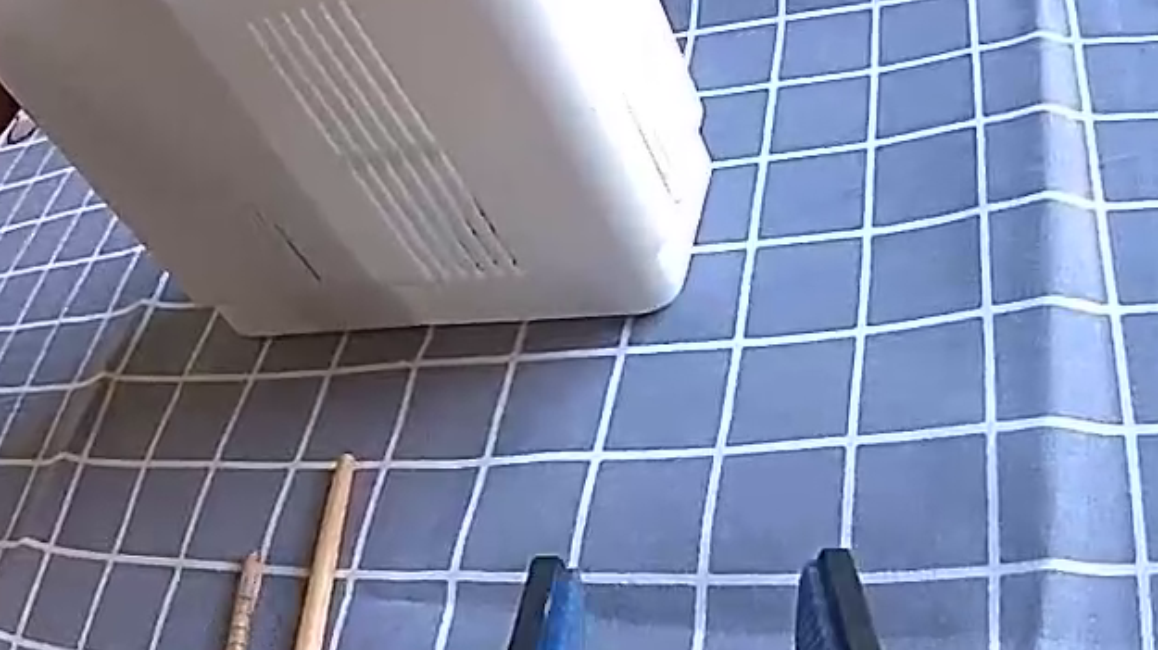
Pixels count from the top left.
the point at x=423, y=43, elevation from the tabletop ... 8 cm.
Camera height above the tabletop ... 18 cm.
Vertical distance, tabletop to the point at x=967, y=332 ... 0 cm.
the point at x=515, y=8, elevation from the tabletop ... 8 cm.
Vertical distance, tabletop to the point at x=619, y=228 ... 3 cm.
